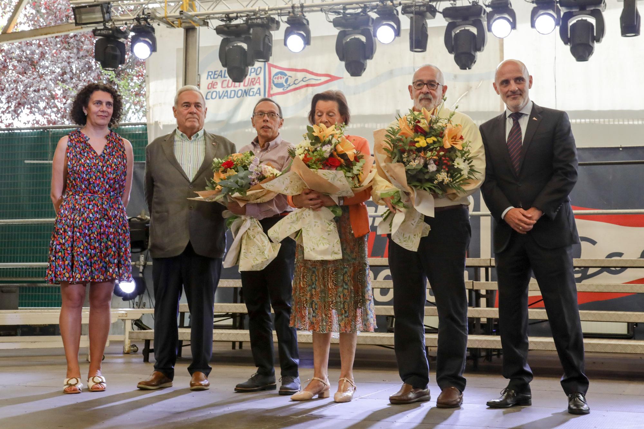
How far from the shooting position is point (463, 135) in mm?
3186

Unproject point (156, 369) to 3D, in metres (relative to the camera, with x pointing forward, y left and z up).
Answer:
(3.70, 0.93, -0.87)

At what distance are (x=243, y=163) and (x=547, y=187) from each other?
60.9 inches

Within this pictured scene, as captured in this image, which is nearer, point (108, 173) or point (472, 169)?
point (472, 169)

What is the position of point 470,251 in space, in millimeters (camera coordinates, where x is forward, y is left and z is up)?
(6176, -1400, -345)

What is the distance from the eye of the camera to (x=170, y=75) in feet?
23.5

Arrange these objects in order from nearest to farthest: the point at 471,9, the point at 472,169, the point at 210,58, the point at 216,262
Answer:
1. the point at 472,169
2. the point at 216,262
3. the point at 471,9
4. the point at 210,58

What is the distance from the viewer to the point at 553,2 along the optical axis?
521 cm

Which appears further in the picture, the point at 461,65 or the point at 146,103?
the point at 146,103

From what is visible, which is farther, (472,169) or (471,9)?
(471,9)

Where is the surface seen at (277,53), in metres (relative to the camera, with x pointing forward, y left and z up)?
(6.88, 0.47, 1.69)

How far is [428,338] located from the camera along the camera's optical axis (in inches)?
180

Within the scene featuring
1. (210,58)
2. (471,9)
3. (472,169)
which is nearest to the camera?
(472,169)

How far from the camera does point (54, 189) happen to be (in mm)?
3734

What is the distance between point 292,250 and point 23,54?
10459 millimetres

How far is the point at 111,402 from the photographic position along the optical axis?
320 cm

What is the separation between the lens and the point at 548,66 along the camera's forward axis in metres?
5.95

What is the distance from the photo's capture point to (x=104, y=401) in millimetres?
3230

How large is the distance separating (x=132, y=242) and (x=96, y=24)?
2101 mm

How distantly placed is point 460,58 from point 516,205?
269 centimetres

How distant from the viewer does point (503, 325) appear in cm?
318

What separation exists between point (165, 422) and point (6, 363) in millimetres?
3097

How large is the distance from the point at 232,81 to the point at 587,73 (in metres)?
3.30
